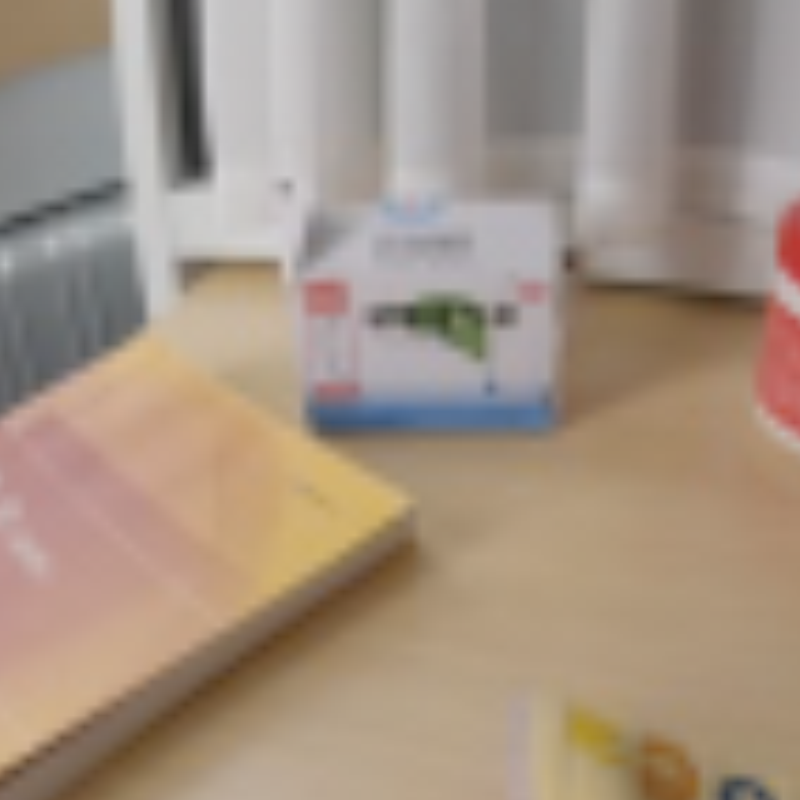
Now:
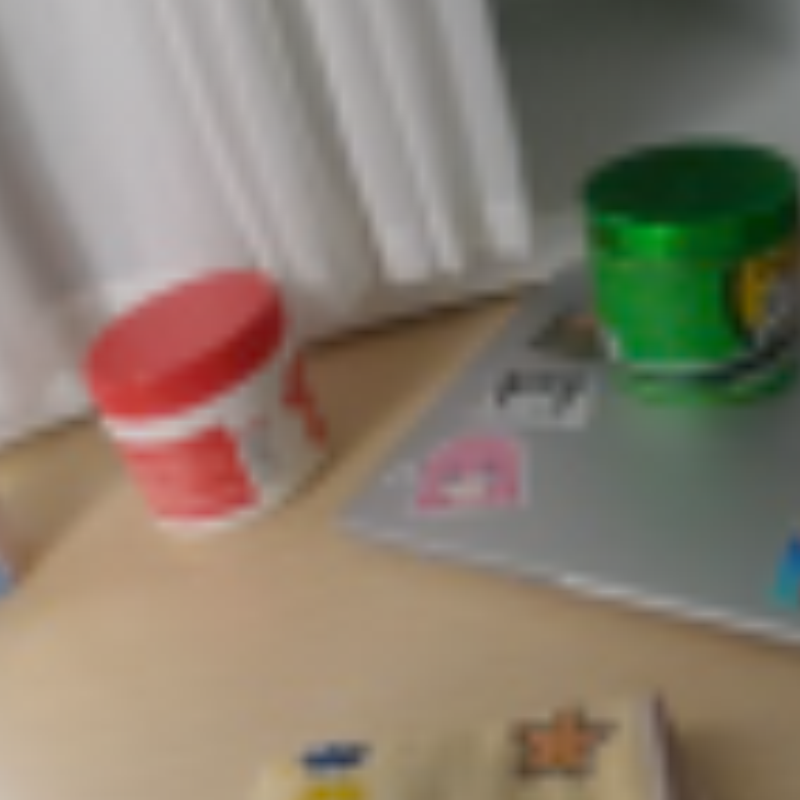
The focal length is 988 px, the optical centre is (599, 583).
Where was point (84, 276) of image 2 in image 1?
[733, 135]
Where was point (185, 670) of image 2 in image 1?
out of view
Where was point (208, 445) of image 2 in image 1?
out of view
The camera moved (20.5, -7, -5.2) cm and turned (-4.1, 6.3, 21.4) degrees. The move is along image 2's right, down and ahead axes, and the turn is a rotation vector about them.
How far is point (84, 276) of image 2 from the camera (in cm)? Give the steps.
Same point in image 1: (733, 135)
Lens distortion: too large to triangulate
Depth by eye: about 45.0 cm
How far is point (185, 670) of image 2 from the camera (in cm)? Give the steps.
Same point in image 1: out of view, so can't triangulate
Depth by eye: about 37.1 cm
